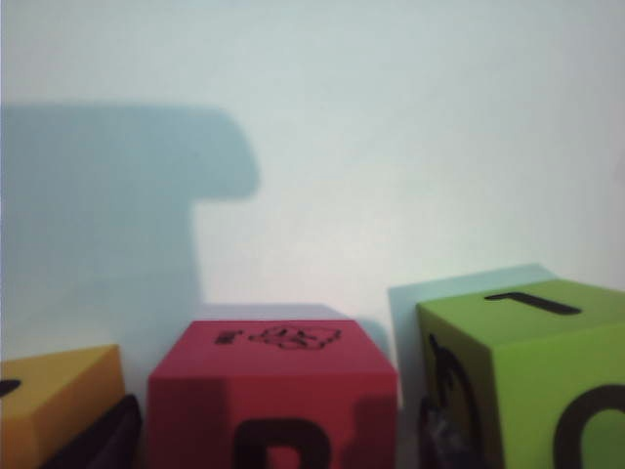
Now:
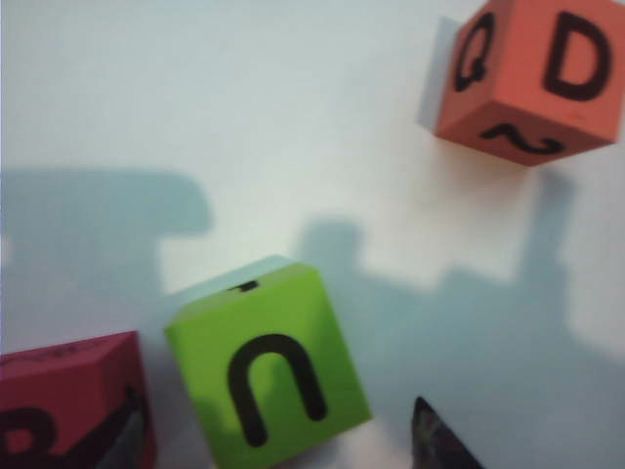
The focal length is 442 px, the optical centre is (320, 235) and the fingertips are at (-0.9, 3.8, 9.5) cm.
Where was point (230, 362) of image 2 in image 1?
[561, 416]
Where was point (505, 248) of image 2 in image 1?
out of view
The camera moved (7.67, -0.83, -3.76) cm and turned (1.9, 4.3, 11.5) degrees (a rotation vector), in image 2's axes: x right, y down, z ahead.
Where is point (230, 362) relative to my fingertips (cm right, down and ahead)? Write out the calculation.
Same point in image 1: (561, 416)
Lens distortion: small
Corrected for the turn = (561, 416) rotated by (-1.9, -4.3, -11.5) degrees = (554, 378)
Shift in x = 554 − 230 = 324 px
Pixels from centre = 554 − 320 = 234 px
Depth = (focal length × move right − pixels from centre × move ahead) ÷ shift = (442 × 7.67 − 234 × (-3.76)) ÷ 324 = (3390.14 − (-879.84)) ÷ 324 = 4269.98 ÷ 324 = 13.2 cm
Right of the camera = (x − centre x) × depth ÷ focal length = (230 − 320) × 13.2 ÷ 442 = -2.7 cm
Down from the camera = (y − centre y) × depth ÷ focal length = (362 − 235) × 13.2 ÷ 442 = 3.8 cm
From the fingertips = (right, down, depth) − fingertips = (-2.7, 3.8, 13.2) − (-0.9, 3.8, 9.5) = (-1.8, 0.0, 3.7) cm
If I closed now, would that point be between the fingertips? no
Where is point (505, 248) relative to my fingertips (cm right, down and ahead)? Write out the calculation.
Same point in image 1: out of view, so can't triangulate
Estimated depth ≈ 20.8 cm
Right of the camera = (x − centre x) × depth ÷ focal length = (505 − 320) × 20.8 ÷ 442 = 8.7 cm
Down from the camera = (y − centre y) × depth ÷ focal length = (248 − 235) × 20.8 ÷ 442 = 0.6 cm
From the fingertips = (right, down, depth) − fingertips = (8.7, 0.6, 20.8) − (-0.9, 3.8, 9.5) = (9.6, -3.2, 11.3) cm
If I closed now, would that point be between the fingertips? no
